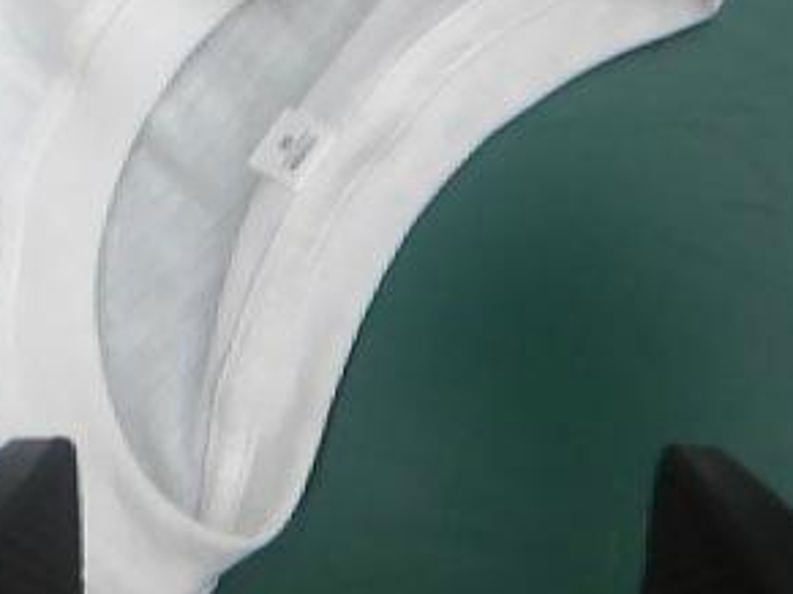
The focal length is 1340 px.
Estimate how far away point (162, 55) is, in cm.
29.5
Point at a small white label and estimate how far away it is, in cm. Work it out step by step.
Location: (301, 137)
Endpoints: (269, 177), (310, 115)
Span in pixels = √((310 − 269)² + (177 − 115)²) = 74 px
Physical span ≈ 1.6 cm
Depth = focal length × physical span / span in pixels = 1340 × 1.6 / 74 = 29.0 cm
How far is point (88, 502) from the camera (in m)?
0.300
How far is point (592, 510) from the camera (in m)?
0.288
